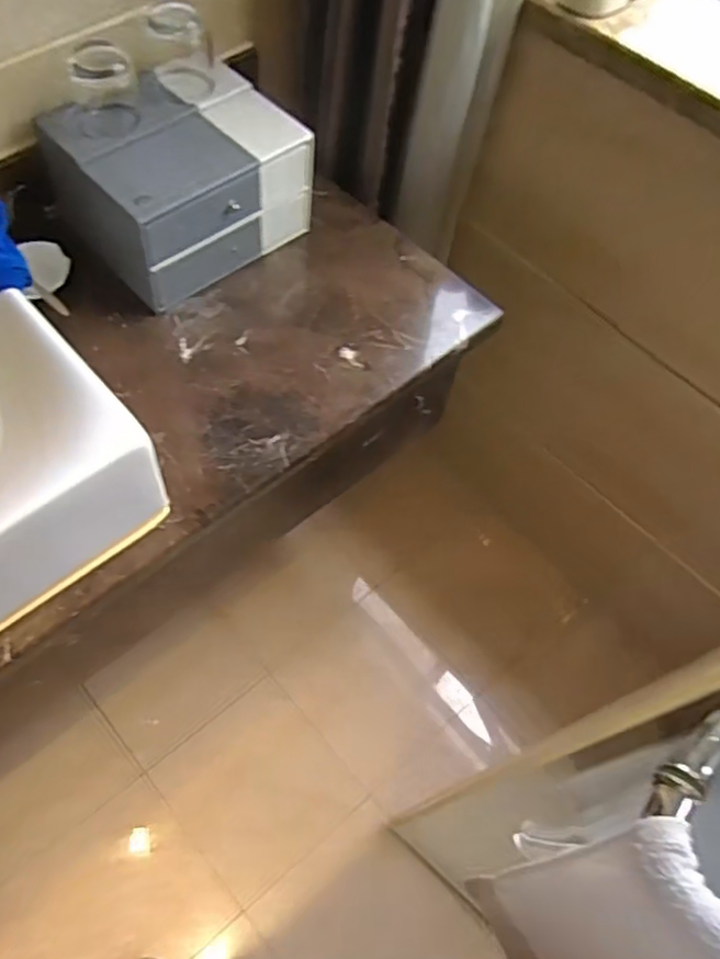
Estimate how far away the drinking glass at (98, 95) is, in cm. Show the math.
Endpoints: (96, 40), (113, 138)
True span: about 11.5 cm
Apparent span = sqrt((113 - 96)^2 + (138 - 40)^2) = 99 px
Focal length: about 670 px
Distance from the camera = focal length * true span / apparent span = 670 * 11.5 / 99 = 77.8 cm
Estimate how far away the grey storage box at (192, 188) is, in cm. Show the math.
Endpoints: (68, 227), (310, 129)
True span: about 33.2 cm
Apparent span = sqrt((310 - 68)^2 + (227 - 129)^2) = 261 px
Distance from the camera = focal length * true span / apparent span = 670 * 33.2 / 261 = 85.2 cm
